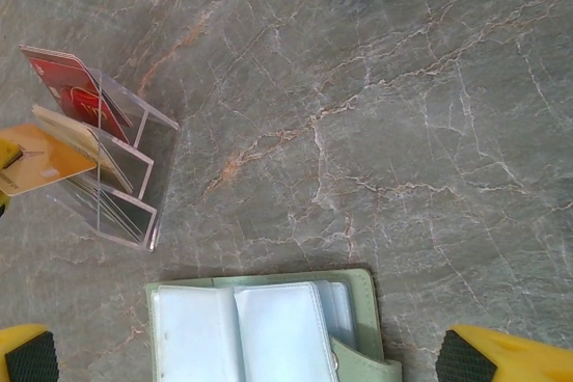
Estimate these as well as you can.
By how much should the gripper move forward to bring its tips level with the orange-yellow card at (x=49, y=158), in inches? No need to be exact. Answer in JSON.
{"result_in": 7}
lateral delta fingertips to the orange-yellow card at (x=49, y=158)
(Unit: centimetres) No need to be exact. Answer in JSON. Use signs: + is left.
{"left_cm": 12}
